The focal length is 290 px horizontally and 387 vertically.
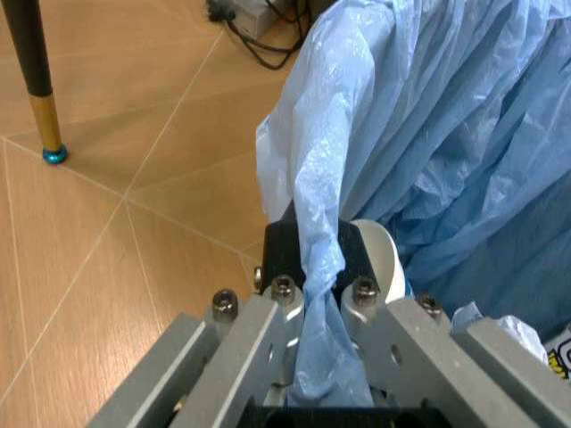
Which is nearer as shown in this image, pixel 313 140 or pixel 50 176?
pixel 313 140

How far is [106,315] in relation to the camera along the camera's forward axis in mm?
376

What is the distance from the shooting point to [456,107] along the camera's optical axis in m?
0.160

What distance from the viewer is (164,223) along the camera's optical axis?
44.9 centimetres

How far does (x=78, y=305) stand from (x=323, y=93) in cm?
41.0

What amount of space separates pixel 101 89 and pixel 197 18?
272 millimetres

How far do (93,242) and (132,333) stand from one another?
0.397ft

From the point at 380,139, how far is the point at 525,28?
0.077 metres

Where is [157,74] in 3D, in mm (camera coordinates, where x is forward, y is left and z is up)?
(576, 254, 214)

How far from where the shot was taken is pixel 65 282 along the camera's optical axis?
0.379 meters

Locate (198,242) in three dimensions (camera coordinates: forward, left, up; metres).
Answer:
(0.449, 0.133, -0.031)

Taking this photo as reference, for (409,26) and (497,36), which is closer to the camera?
(409,26)

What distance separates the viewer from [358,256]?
0.108 m

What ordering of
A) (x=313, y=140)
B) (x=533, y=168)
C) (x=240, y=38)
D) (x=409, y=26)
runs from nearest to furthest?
(x=313, y=140)
(x=409, y=26)
(x=533, y=168)
(x=240, y=38)

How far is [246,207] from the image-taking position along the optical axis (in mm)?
498

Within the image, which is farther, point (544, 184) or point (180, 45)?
point (180, 45)

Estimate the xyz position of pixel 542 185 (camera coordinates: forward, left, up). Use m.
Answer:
(0.170, -0.154, 0.014)

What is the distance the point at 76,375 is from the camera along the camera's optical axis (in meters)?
0.342

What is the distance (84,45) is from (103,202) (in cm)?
29.2

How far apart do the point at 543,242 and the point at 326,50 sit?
180 mm

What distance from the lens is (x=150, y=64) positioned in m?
0.584

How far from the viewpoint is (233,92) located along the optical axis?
1.996 ft

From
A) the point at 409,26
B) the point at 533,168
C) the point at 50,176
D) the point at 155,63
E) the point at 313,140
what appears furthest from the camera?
the point at 155,63
